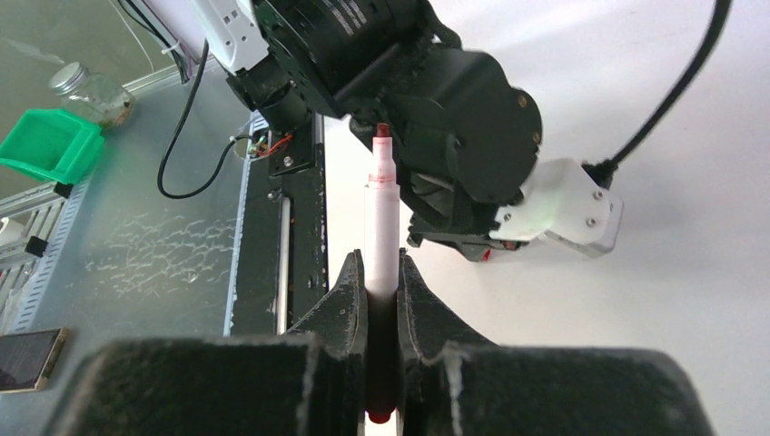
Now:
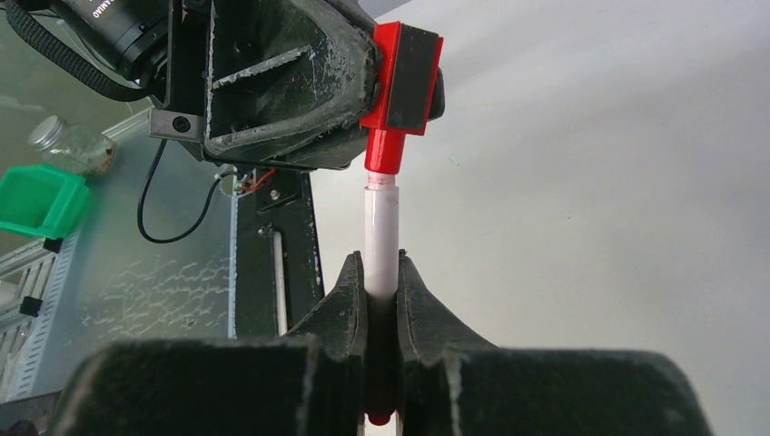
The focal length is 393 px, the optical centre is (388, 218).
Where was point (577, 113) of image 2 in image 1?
[599, 111]
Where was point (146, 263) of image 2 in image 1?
[153, 216]
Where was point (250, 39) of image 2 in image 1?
out of view
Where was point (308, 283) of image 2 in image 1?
[312, 250]
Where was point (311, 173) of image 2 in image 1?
[327, 143]
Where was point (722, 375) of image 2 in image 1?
[716, 377]
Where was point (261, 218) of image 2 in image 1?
[273, 183]
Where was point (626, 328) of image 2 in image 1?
[626, 323]
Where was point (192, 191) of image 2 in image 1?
[206, 151]
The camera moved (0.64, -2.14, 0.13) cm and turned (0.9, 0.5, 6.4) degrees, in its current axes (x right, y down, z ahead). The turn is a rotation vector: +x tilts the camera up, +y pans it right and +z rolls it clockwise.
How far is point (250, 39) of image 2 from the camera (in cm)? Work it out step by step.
Same point in image 1: out of view, so can't triangulate
Estimated depth ≈ 13.8 cm
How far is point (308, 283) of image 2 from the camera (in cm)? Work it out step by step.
Same point in image 1: (312, 250)
Lens distortion: small
Without the rotation = (312, 250) rotated by (-0.9, -0.5, -6.4) degrees = (313, 265)
Disparity in y = 265 - 283 = -18 px
Pixels from centre = 265 - 218 = 47 px
Depth = (focal length · move down - pixels from centre · move ahead) / disparity = (393 · (-2.14) - 47 · 0.13) / (-18) = (-841.02 - 6.11) / (-18) = -847.13 / (-18) = 47.1 cm
